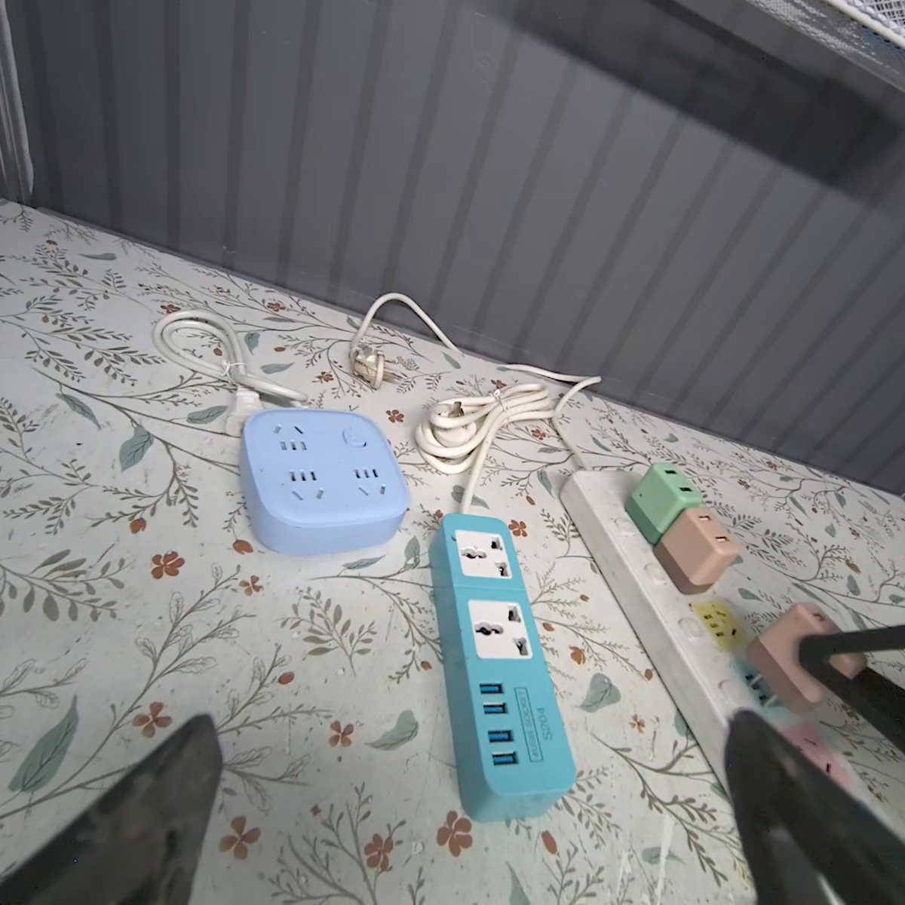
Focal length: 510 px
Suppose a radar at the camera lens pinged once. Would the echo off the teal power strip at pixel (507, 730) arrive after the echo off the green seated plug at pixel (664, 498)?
No
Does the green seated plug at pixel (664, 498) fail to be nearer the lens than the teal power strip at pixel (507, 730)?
Yes
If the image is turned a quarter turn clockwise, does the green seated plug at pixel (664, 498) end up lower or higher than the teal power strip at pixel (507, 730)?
Lower
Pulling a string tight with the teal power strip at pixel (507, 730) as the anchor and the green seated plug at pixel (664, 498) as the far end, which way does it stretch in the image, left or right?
Right
